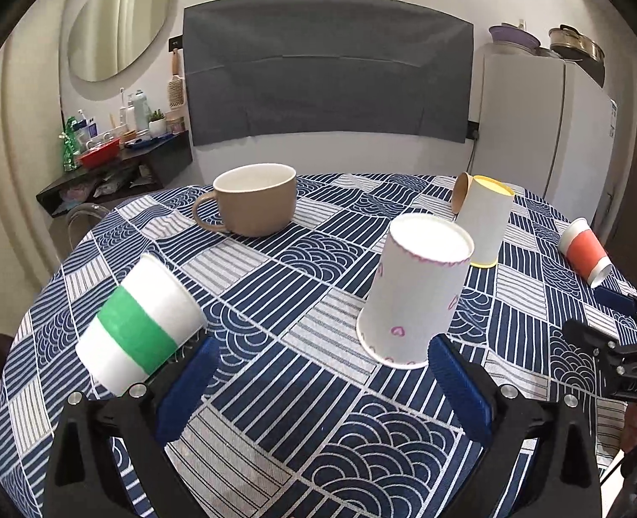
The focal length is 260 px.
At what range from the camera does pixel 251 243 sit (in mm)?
300

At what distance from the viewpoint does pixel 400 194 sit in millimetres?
420

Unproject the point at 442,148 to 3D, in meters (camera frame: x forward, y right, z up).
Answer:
(0.989, 0.551, 0.496)

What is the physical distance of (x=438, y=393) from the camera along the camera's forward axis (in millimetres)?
149

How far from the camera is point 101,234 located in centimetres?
33.3

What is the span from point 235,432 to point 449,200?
458mm

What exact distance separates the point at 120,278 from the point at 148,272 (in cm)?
15.7

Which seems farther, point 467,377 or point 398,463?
point 398,463

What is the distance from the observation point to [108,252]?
0.289 meters

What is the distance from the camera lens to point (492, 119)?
0.827 metres

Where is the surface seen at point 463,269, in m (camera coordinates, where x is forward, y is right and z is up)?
(0.130, 0.082, -0.006)

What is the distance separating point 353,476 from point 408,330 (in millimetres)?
98

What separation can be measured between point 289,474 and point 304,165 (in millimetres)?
1017

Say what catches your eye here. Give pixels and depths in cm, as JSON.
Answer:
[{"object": "table", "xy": [306, 444], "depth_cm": 12.7}]

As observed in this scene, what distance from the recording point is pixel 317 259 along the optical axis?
274mm

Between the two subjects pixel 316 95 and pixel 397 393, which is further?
pixel 316 95

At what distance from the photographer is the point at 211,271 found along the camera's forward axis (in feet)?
0.845

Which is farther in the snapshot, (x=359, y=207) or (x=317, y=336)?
(x=359, y=207)
